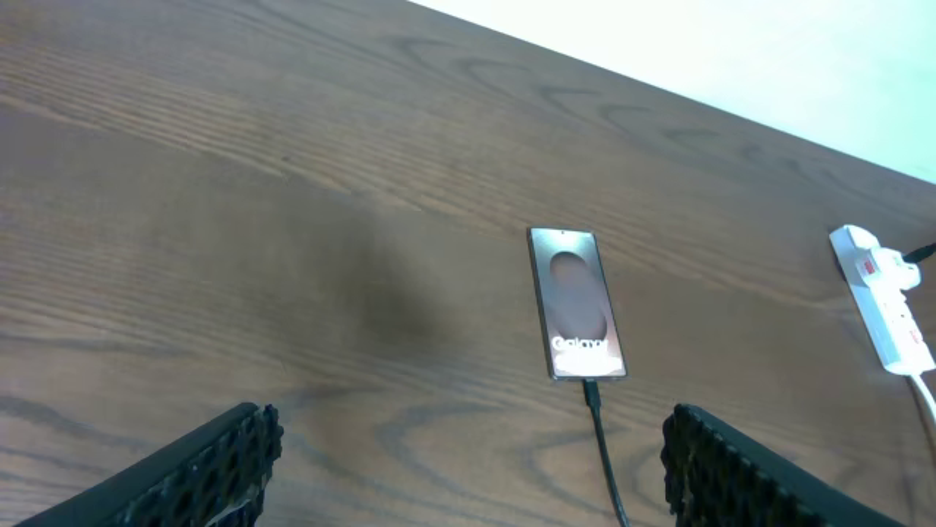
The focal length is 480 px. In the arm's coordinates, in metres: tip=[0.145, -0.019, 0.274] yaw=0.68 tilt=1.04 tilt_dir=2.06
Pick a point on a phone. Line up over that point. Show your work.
Phone: at (576, 316)
Going straight down, the gripper lands at: (344, 521)
Gap right in the image ≈ 0.197 m
Gap up in the image ≈ 0.183 m
Image right, in the arm's axes = (cos(yaw), sin(yaw)) = (cos(0.68), sin(0.68)) = (0.778, 0.629)
Image up, in the arm's axes = (-sin(yaw), cos(yaw)) = (-0.629, 0.778)
Move = gap right * image right + gap up * image up = 0.197 * (0.778, 0.629) + 0.183 * (-0.629, 0.778) = (0.038, 0.266) m
New position = tip + move = (0.145, -0.019) + (0.038, 0.266) = (0.183, 0.247) m
Length of the move = sqrt(0.038^2 + 0.266^2) = 0.269 m
Lined up before the move (within 0.02 m)? 0.269 >= 0.02, so no
